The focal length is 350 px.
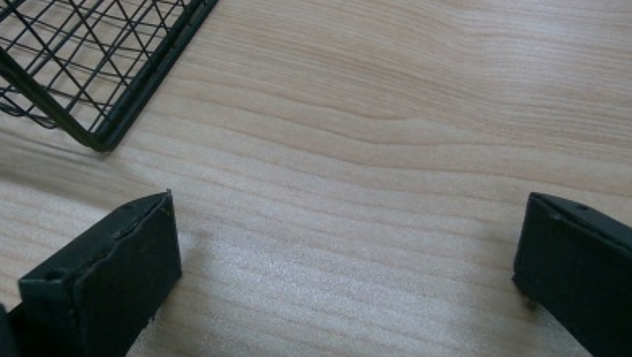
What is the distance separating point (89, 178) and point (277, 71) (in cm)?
7.2

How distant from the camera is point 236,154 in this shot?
114 millimetres

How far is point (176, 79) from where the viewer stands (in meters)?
0.129

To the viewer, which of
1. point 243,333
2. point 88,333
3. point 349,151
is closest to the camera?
point 88,333

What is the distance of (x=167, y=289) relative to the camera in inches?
3.12

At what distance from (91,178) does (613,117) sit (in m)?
0.176

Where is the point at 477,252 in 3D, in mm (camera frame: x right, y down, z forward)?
(46, 21, 99)

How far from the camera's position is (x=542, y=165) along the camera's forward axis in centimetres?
11.2

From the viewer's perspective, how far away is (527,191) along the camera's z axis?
0.354ft

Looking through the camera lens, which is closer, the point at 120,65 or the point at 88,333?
the point at 88,333

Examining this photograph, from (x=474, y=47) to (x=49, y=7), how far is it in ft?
0.566

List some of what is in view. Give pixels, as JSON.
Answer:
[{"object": "black wire basket", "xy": [96, 62]}]

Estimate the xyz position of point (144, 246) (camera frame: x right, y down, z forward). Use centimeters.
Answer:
(-3.4, 1.3, 6.9)

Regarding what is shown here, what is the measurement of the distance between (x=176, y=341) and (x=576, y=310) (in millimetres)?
91

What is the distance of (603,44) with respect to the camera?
137 millimetres

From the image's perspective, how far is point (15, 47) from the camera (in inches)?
5.25

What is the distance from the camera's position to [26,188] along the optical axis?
109 millimetres

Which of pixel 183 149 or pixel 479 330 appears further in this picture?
pixel 183 149
